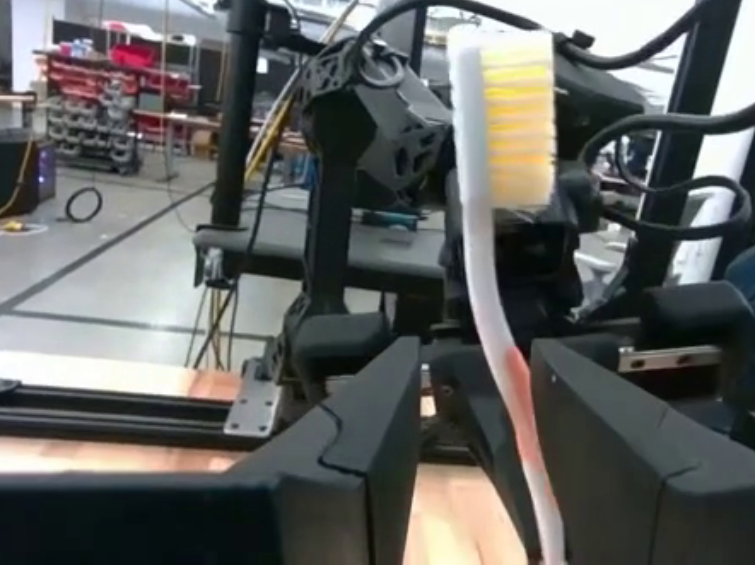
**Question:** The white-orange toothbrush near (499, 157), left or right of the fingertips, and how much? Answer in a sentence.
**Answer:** I'd say 0.1 inches to the right.

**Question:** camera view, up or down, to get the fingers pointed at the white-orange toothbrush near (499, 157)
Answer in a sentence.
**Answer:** It's up.

